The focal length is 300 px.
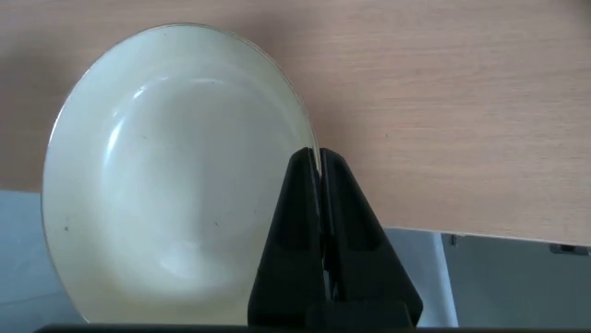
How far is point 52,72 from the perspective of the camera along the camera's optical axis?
0.323 meters

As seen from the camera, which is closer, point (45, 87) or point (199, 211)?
point (199, 211)

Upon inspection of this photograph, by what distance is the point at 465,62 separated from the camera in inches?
8.33

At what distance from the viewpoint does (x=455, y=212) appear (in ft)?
0.612

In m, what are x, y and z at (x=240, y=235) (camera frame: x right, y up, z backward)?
(-0.030, -0.039, -0.167)

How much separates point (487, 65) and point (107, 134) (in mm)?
252

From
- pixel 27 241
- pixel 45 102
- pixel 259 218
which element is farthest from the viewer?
pixel 27 241

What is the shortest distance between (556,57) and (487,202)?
10.8 centimetres

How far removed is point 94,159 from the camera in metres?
0.179

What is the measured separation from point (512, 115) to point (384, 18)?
11.8cm

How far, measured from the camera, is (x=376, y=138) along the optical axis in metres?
0.212

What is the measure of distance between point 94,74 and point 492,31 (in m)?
0.258

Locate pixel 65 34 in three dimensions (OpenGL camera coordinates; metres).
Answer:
(-0.258, 0.146, -0.336)

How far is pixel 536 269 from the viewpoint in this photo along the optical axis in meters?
0.251

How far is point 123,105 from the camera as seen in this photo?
17.9cm

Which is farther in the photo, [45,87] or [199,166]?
[45,87]

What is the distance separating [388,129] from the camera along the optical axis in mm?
212

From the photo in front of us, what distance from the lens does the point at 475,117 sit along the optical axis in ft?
0.654

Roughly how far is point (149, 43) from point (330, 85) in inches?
5.04

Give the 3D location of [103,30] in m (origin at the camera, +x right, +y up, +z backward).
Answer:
(-0.204, 0.143, -0.321)

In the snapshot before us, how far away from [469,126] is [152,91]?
201mm

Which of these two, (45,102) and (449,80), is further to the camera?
(45,102)

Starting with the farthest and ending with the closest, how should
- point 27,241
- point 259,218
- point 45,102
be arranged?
1. point 27,241
2. point 45,102
3. point 259,218
